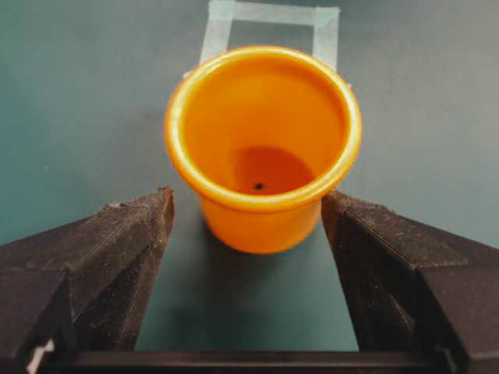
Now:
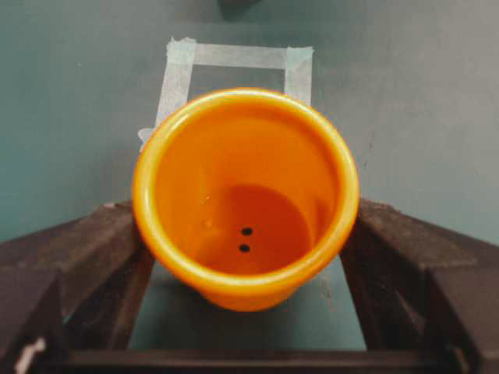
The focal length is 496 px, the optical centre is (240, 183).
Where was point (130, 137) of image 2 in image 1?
[177, 78]
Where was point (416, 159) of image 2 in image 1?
[429, 104]
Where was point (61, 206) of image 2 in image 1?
[117, 132]
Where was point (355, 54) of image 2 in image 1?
[377, 15]
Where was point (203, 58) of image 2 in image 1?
[241, 14]
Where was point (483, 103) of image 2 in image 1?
[491, 60]
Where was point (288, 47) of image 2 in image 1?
[317, 7]
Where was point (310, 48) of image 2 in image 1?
[337, 8]
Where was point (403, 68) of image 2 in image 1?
[420, 28]
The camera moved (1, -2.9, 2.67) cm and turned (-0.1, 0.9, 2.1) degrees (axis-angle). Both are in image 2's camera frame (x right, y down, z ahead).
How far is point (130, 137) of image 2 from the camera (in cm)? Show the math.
Same point in image 1: (177, 78)
Lens distortion: small
With the camera's turn undone = (177, 78) rotated by (0.1, -0.9, -2.1) degrees = (165, 79)
Shift in y = 79 - 137 = -58 px
Pixels from centre = 79 - 183 = -104 px
Depth = (focal length * move down - pixels from centre * move ahead) / shift = (496 * (-2.9) - (-104) * 2.67) / (-58) = (-1438.4 - (-277.68)) / (-58) = -1160.72 / (-58) = 20.0 cm
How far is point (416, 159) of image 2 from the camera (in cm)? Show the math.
Same point in image 1: (429, 104)
Lens distortion: small
With the camera's turn undone = (429, 104) rotated by (0.1, -0.9, -2.1) degrees = (417, 97)
Shift in y = 97 - 159 = -62 px
Pixels from centre = 97 - 183 = -86 px
Depth = (focal length * move down - pixels from centre * move ahead) / shift = (496 * (-2.9) - (-86) * 2.67) / (-62) = (-1438.4 - (-229.62)) / (-62) = -1208.78 / (-62) = 19.5 cm
